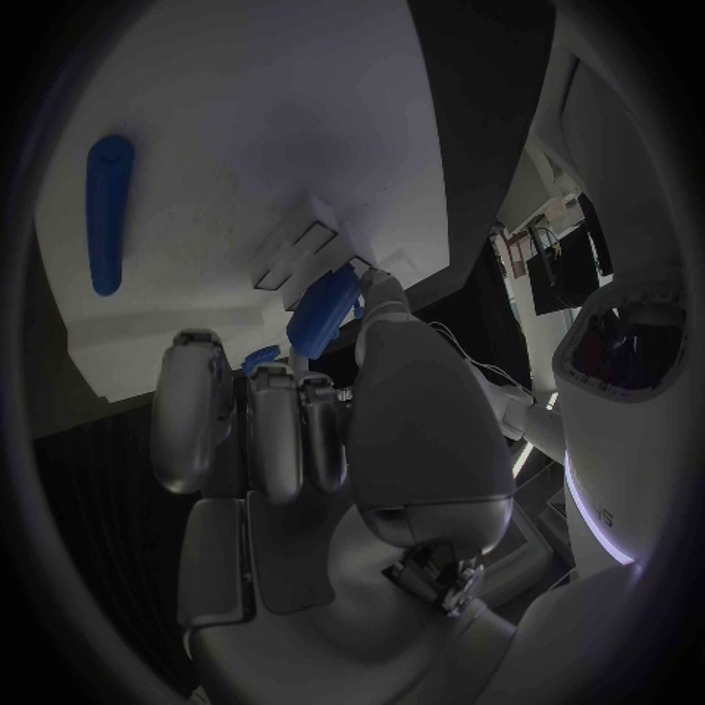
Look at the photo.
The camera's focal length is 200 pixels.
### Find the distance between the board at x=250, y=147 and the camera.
5.1 centimeters

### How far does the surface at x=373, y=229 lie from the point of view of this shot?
13.4 centimeters

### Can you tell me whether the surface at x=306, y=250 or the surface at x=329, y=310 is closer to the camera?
the surface at x=306, y=250

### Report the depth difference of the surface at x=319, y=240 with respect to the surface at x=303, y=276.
-2.5 centimeters

